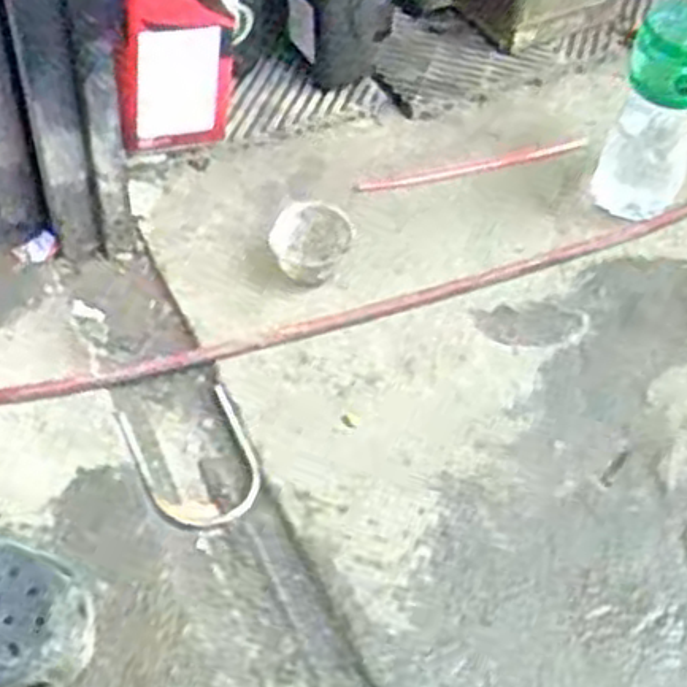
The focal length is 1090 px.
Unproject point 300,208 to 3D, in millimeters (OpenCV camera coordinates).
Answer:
(-39, -124, 993)

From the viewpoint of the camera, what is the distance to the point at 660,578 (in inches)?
31.11

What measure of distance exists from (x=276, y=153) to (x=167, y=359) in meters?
0.28

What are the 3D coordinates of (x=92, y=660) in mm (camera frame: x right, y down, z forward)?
(-169, 214, 744)

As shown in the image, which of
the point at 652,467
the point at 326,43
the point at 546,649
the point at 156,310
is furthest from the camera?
the point at 326,43

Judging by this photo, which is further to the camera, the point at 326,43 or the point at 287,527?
the point at 326,43

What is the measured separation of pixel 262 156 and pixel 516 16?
1.008 ft

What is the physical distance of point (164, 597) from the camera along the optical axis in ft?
2.57

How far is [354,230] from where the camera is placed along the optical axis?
0.99 metres

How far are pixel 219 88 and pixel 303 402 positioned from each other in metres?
0.34

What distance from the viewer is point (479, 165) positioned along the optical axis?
3.545 ft

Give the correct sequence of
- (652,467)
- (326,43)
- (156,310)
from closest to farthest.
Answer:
(652,467) → (156,310) → (326,43)

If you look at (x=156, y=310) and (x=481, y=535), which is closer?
(x=481, y=535)

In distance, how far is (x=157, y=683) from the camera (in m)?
0.74

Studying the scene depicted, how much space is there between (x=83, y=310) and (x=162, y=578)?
0.27 metres

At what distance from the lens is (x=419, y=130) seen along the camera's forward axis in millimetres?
1105

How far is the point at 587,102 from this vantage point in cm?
110.9

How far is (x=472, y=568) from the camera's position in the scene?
31.54 inches

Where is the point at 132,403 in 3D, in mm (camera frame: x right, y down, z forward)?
(-172, 49, 891)

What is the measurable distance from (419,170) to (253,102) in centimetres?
19.2

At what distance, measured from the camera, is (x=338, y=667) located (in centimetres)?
75.8

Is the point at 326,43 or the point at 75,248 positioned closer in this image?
the point at 75,248
